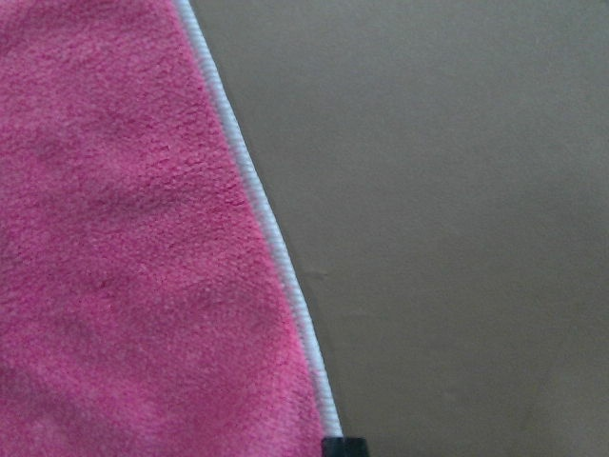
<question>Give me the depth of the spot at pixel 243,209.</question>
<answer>~165 millimeters</answer>
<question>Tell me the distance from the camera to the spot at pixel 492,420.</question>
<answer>~153 millimeters</answer>
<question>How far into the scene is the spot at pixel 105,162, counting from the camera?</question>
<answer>~173 millimeters</answer>
